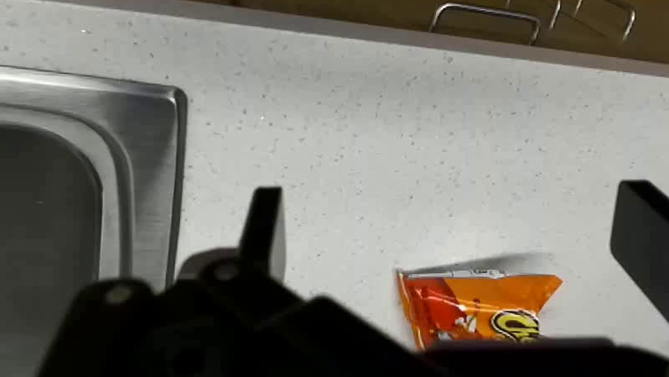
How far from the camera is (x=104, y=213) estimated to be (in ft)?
1.323

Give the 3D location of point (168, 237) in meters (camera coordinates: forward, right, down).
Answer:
(0.417, -0.112, 0.032)

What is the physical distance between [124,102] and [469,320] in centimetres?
30.1

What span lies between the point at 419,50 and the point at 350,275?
0.617ft

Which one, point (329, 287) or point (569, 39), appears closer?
point (329, 287)

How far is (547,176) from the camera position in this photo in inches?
19.23

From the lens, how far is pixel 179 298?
0.382 ft

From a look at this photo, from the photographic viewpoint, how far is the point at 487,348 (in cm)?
9.9

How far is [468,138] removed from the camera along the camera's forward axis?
0.445 m

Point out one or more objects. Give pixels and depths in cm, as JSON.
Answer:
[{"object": "packet", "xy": [479, 305], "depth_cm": 47.7}, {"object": "sink", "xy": [152, 137], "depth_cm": 37.3}]

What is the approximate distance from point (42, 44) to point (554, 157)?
0.366 meters

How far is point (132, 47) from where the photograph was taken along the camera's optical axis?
1.127 feet

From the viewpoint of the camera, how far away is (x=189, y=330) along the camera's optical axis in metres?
0.113

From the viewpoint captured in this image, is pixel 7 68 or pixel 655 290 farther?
pixel 7 68

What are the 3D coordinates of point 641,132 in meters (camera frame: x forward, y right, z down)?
(0.491, 0.245, -0.045)

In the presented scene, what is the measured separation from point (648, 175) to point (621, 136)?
0.057 m

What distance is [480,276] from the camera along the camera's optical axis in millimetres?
493

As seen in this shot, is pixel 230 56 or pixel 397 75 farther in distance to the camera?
pixel 397 75
